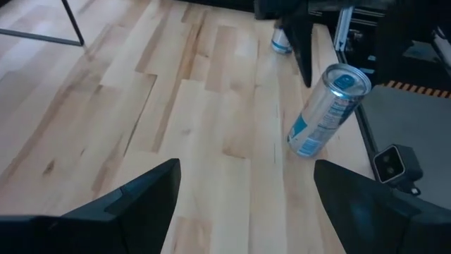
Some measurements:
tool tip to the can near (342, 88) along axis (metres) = 0.151
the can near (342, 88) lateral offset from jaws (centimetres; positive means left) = -11.4
